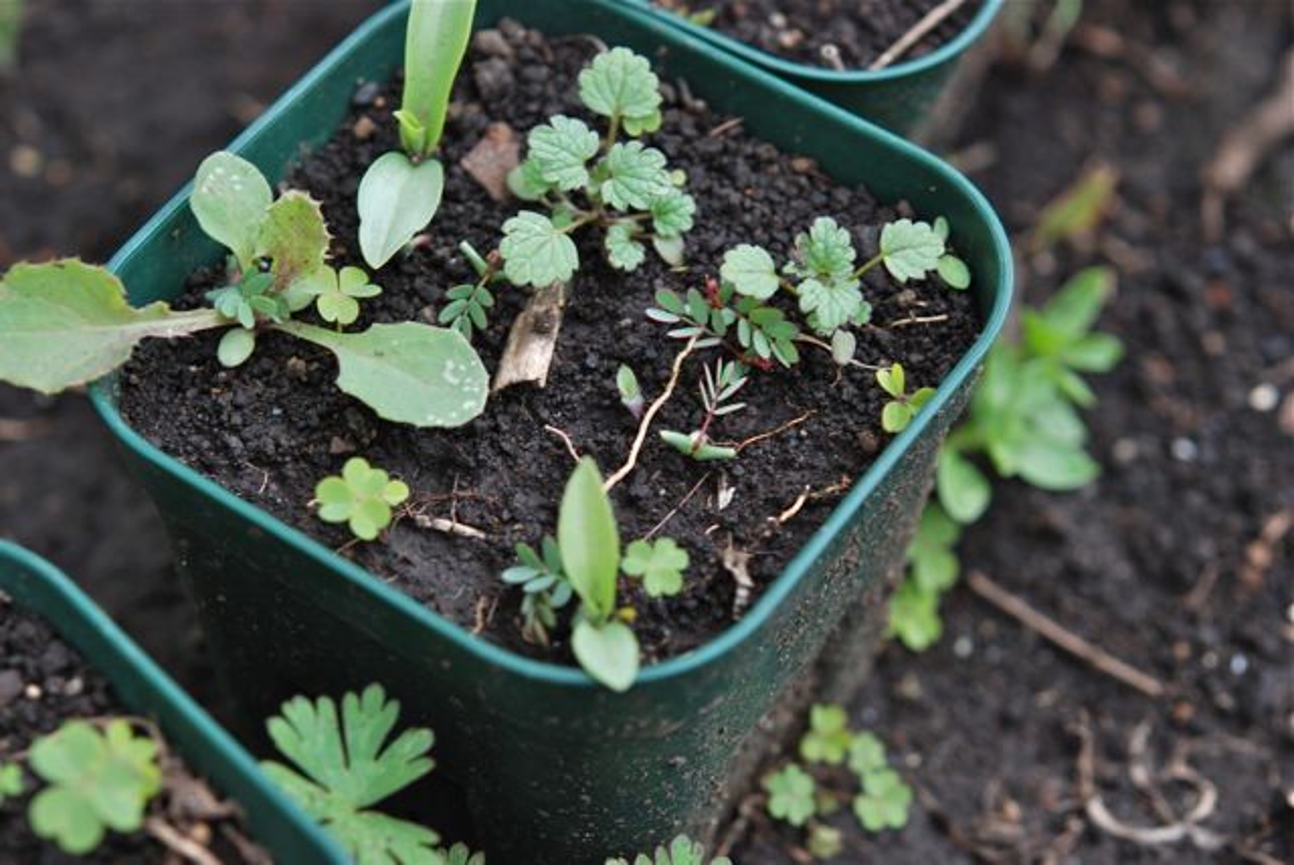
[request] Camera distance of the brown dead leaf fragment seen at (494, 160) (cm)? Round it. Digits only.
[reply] 32
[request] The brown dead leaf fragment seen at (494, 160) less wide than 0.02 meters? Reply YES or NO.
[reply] YES
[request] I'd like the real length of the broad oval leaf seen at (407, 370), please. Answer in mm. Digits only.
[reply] 28
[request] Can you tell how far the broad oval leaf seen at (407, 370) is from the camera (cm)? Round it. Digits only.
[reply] 29
